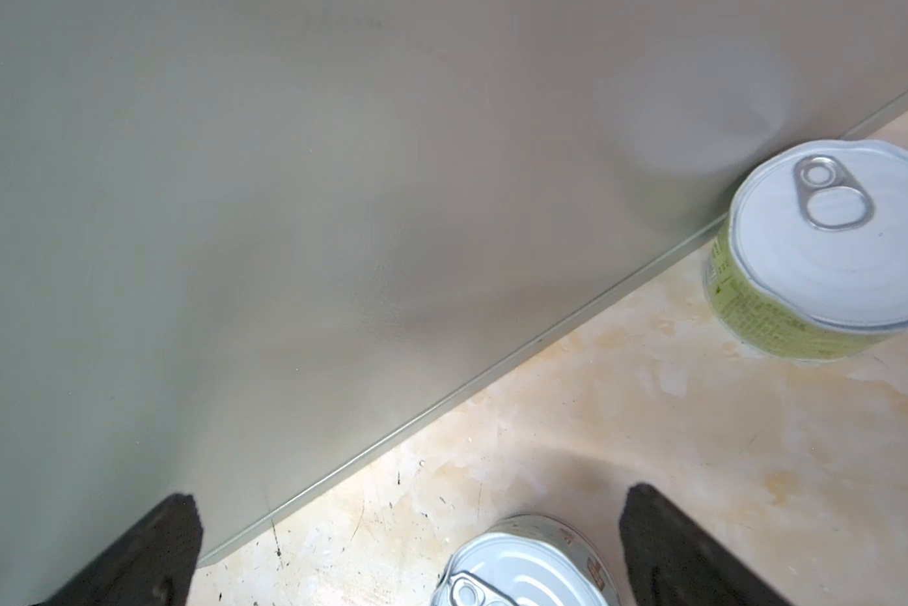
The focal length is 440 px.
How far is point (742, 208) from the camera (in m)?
0.185
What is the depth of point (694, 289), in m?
0.235
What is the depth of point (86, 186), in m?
0.087
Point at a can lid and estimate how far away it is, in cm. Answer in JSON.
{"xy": [853, 219], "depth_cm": 16.8}
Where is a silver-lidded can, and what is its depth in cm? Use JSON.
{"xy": [524, 602], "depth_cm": 17.0}
